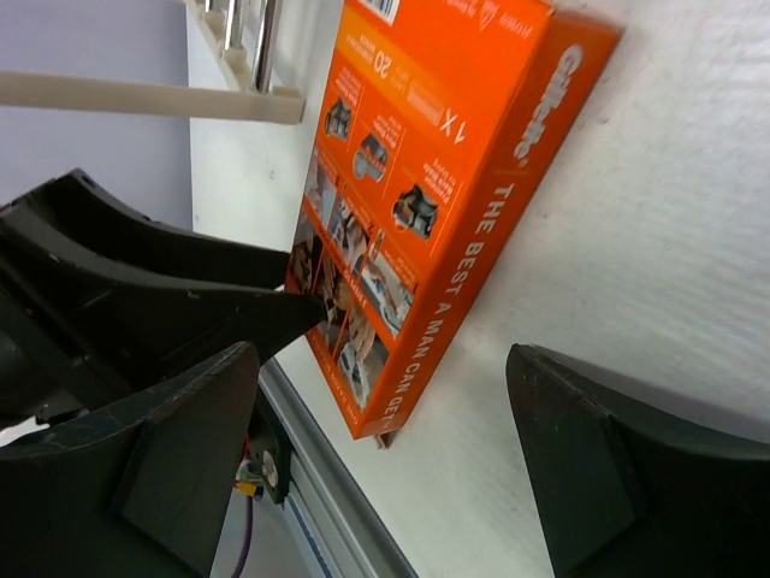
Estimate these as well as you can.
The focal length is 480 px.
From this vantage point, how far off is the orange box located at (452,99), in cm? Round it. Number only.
13
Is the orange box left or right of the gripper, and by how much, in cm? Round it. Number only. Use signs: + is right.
+2
